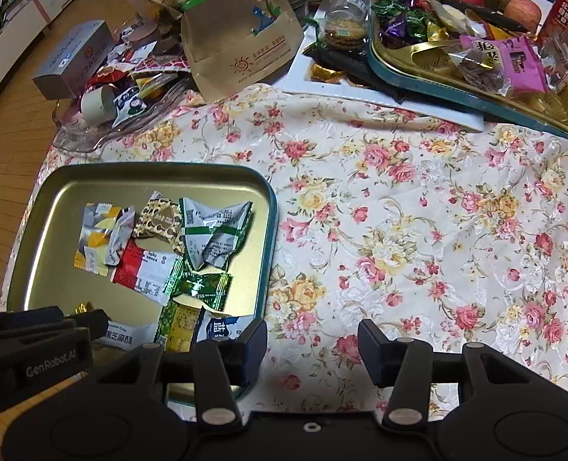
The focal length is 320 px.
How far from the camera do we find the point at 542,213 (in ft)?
0.838

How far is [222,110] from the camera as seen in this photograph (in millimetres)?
316

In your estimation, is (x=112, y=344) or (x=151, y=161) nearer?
(x=112, y=344)

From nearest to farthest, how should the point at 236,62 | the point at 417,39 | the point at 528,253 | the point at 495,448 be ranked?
the point at 495,448, the point at 528,253, the point at 417,39, the point at 236,62

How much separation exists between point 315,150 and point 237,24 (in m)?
0.172

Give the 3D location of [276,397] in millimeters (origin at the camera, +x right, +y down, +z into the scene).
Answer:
(-8, 138, 238)

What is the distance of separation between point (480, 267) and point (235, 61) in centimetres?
33.3

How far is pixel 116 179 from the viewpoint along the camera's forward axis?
332 mm

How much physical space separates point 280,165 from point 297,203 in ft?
0.150

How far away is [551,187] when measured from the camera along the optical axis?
0.868ft

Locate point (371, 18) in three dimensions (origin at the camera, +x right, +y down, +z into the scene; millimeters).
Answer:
(93, -246, 295)

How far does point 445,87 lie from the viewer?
0.892ft

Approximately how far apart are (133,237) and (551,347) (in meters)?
0.441

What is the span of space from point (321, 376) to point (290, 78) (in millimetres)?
314

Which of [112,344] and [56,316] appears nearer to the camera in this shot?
[56,316]

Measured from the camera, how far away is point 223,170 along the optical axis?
29.3cm

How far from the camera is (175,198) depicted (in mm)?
313

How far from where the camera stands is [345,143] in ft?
1.038

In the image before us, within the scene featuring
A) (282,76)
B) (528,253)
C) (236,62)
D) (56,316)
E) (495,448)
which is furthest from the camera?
(282,76)

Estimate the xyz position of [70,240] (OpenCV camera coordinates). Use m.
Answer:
(-0.255, 0.008, 0.315)

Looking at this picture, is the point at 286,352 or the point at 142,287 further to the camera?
the point at 142,287

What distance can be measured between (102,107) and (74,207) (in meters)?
0.128

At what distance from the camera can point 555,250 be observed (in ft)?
0.796
